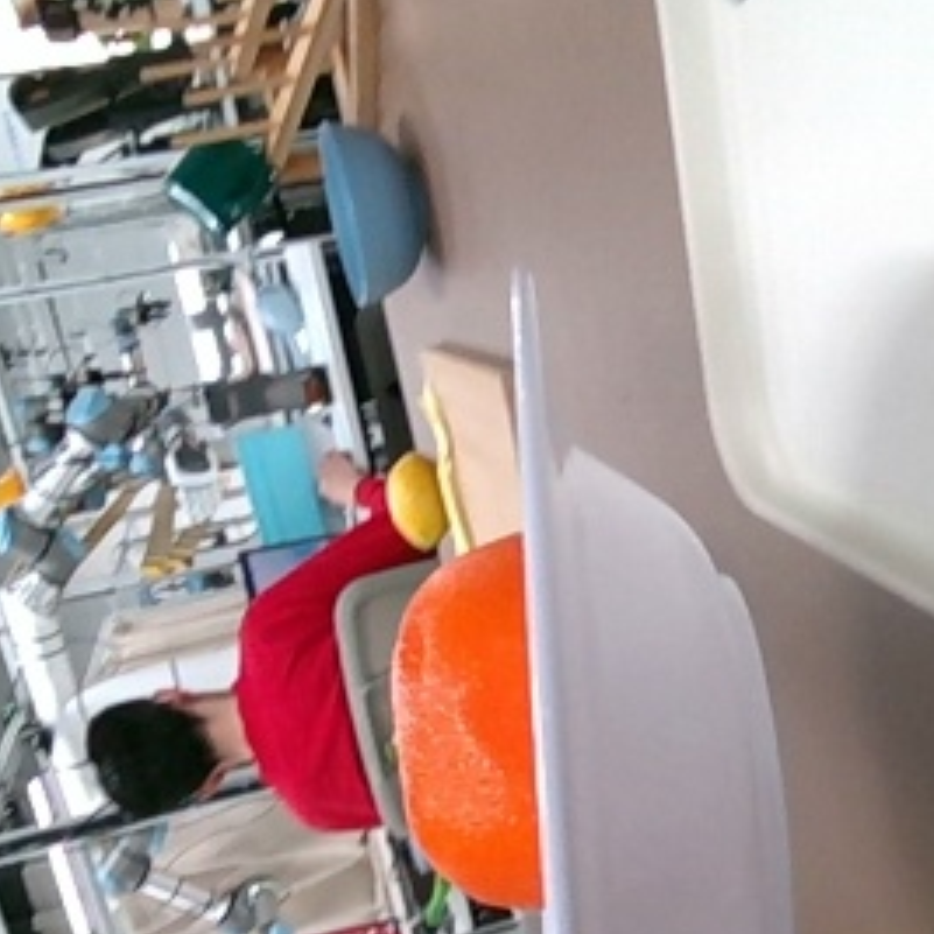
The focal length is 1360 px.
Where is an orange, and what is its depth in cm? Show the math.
Pixel: (467, 648)
Edges: (454, 560), (474, 895)
Apparent size = sqrt((474 - 454)**2 + (895 - 560)**2) = 336 px
Physical size ~ 6.2 cm
Distance = focal length * physical size / apparent size = 1360 * 6.2 / 336 = 25.1 cm
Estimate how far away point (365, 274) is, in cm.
100.2
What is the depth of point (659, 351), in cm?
55.9
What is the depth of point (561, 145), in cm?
62.4
